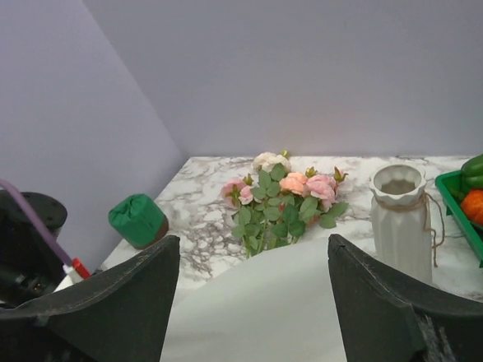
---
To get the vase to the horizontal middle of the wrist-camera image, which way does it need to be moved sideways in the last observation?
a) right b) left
b
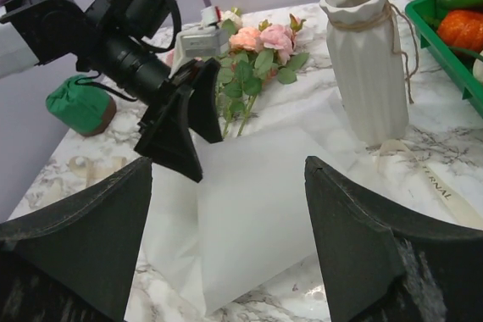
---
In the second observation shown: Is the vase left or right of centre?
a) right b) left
a
